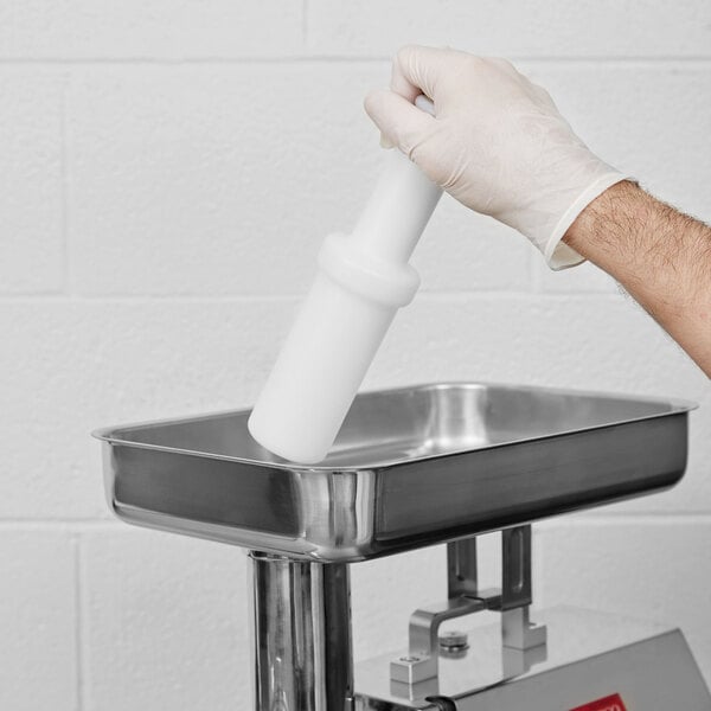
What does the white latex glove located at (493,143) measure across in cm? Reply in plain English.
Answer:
My estimate is 9 cm.
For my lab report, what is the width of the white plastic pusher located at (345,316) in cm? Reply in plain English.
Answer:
I'd estimate 5 cm.
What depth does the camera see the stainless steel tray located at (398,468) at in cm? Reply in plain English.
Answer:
118 cm, roughly.
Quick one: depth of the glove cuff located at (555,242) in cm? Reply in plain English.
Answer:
Maybe 128 cm.
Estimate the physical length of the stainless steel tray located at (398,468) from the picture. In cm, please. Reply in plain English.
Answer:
37 cm or so.
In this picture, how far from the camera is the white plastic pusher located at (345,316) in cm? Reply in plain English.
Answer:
Estimated at 124 cm.
